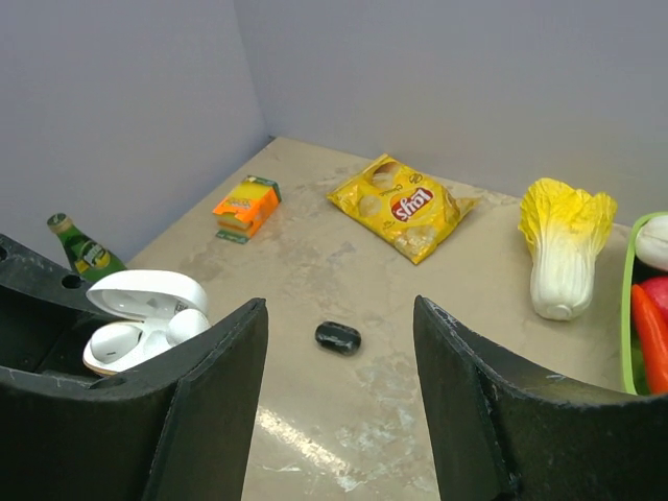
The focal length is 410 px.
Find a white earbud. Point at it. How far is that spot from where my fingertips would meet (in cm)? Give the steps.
Where the fingertips would meet: at (338, 306), depth ≈ 14.9 cm
White earbud: at (115, 339), depth ≈ 15.7 cm
Forward = object depth - fingertip depth = 15.7 - 14.9 = 0.8 cm
Right of the fingertips ≈ -8.6 cm
Down from the fingertips ≈ 1.4 cm
Distance = sqrt(forward^2 + right^2 + down^2) = sqrt(0.8^2 + (-8.6)^2 + 1.4^2) = 8.7 cm
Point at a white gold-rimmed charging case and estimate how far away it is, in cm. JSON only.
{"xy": [140, 296], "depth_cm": 16.1}
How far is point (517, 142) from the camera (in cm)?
68.2
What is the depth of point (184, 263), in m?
0.737
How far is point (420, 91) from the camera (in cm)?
71.8
